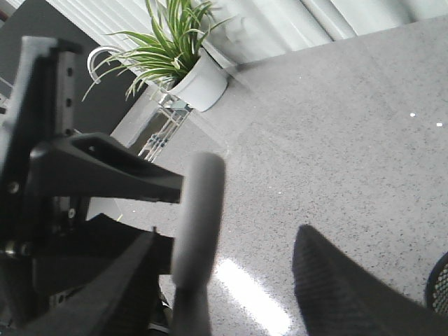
1. Before approaching the blurred grey scissors handle at column 199, row 209, how far must I move horizontally and vertically to be lined up? Reply in plain English.
The sideways and vertical offset from the gripper's axis to the blurred grey scissors handle at column 199, row 209 is 0.8 centimetres left and 3.2 centimetres up.
